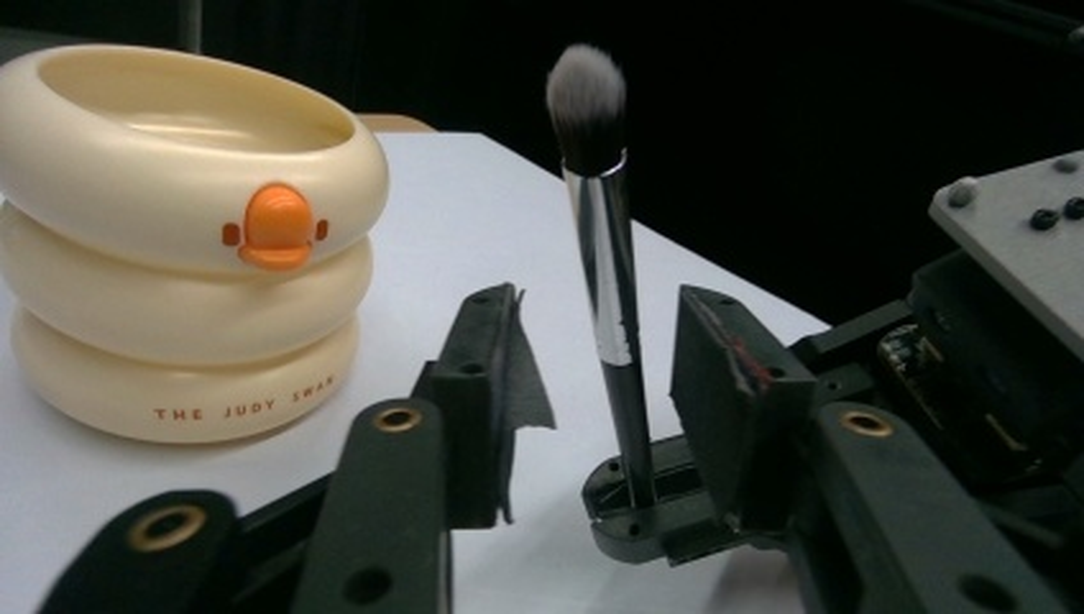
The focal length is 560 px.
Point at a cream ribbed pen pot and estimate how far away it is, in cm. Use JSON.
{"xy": [193, 175], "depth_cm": 13.0}
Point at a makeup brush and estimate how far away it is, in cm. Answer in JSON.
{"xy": [596, 185], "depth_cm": 6.1}
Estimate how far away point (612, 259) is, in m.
0.082
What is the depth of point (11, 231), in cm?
14.3
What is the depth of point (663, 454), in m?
0.159
